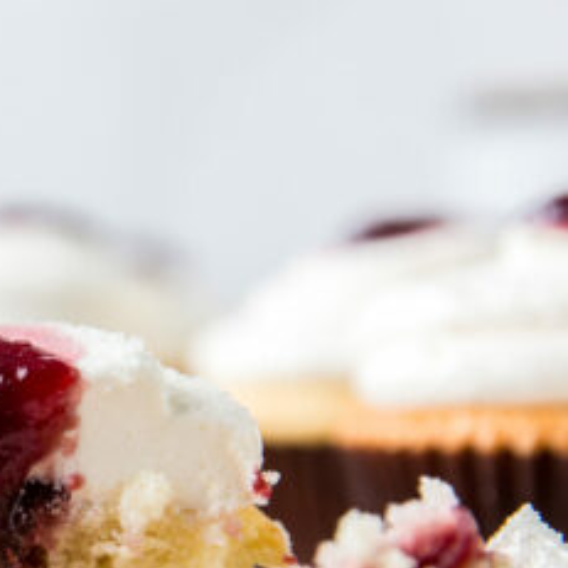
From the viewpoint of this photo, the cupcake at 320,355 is 47cm away.
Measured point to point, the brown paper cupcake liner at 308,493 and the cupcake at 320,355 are 3cm apart.
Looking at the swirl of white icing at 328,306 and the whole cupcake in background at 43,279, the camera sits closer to the swirl of white icing.
